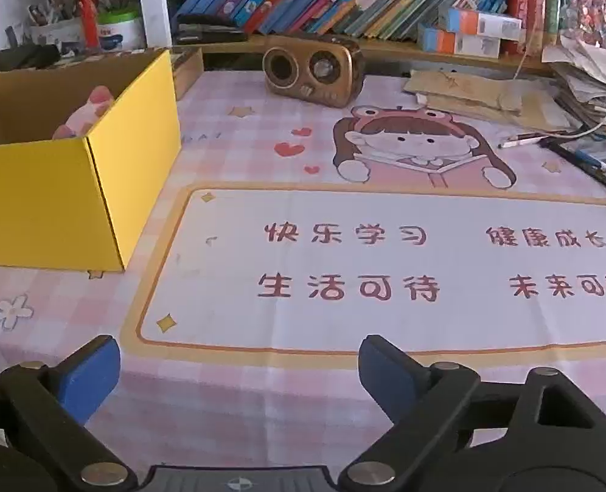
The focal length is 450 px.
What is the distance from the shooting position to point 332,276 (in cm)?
33.7

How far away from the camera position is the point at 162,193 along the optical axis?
421 millimetres

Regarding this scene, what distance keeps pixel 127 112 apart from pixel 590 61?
676mm

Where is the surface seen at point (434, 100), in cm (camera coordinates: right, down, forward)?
(19.4, -20.7, 61.6)

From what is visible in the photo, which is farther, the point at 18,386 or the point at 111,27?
the point at 111,27

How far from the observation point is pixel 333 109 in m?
0.584

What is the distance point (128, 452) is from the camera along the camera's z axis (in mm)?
313

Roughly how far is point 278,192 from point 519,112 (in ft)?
1.348

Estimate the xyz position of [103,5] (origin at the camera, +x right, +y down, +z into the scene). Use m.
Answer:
(-0.406, -0.513, 0.795)

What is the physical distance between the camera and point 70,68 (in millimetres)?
428

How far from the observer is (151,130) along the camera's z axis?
0.392m

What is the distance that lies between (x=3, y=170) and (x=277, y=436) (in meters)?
0.267

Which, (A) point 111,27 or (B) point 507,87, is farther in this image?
(A) point 111,27

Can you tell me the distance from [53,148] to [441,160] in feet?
1.272

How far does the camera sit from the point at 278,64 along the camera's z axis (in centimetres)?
58.7

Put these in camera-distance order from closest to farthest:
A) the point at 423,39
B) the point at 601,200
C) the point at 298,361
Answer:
1. the point at 298,361
2. the point at 601,200
3. the point at 423,39

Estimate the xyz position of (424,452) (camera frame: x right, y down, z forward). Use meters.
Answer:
(0.020, 0.032, 0.064)

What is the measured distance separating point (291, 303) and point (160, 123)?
0.734 ft

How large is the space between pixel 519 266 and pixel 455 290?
7.2cm

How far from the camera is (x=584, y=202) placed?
1.411 ft

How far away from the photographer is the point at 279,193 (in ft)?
1.380

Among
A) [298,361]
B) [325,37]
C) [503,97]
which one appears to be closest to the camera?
[298,361]

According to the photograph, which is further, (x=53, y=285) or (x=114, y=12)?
(x=114, y=12)
